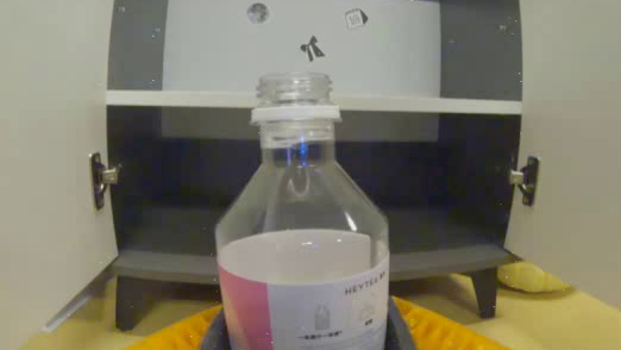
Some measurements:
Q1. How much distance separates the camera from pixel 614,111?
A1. 260mm.

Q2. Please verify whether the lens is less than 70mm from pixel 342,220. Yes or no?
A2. No.

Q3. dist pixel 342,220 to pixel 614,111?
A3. 313mm.

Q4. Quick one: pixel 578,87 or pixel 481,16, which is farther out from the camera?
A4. Pixel 481,16.

